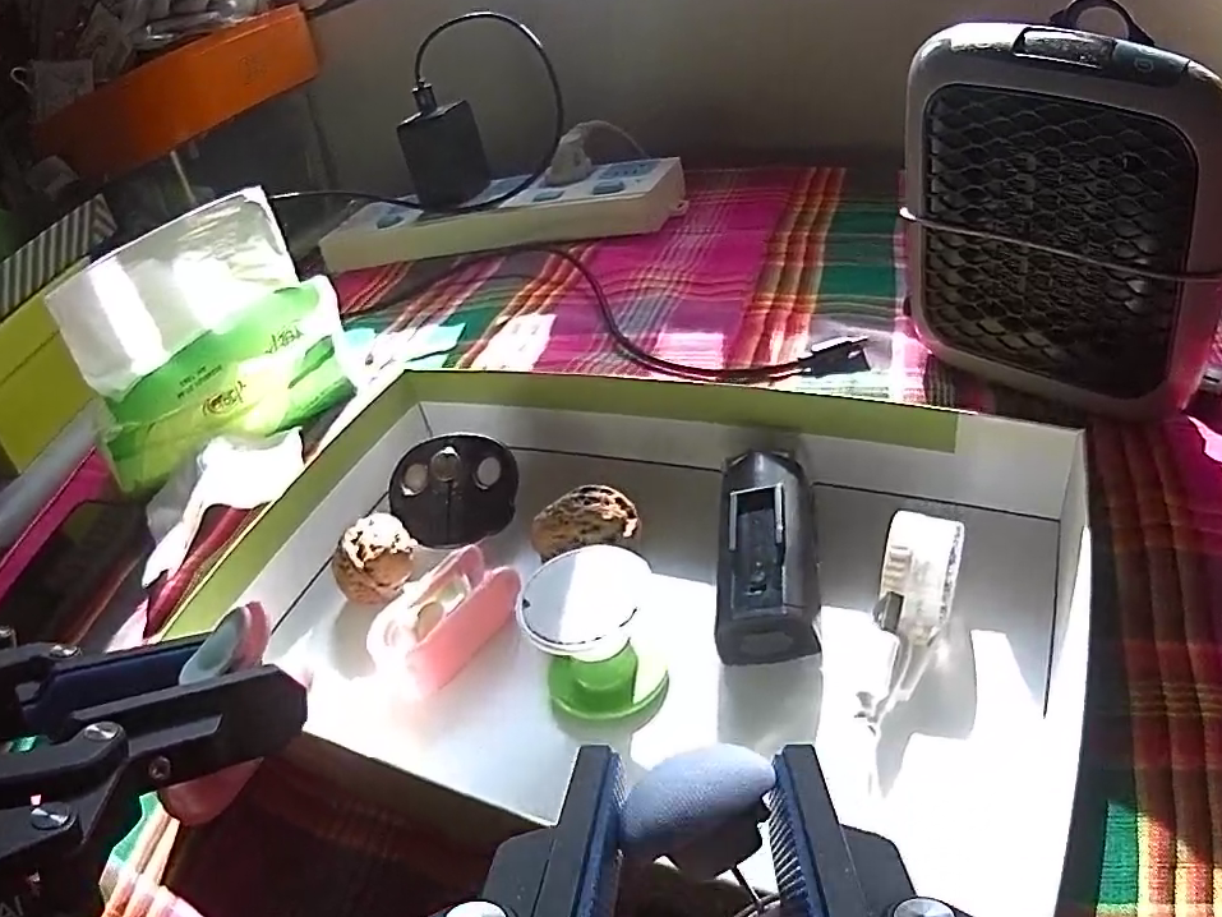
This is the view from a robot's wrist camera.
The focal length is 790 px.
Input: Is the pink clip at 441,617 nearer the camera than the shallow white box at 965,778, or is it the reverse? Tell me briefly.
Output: the shallow white box
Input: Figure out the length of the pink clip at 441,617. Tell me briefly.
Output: Probably 44 millimeters.
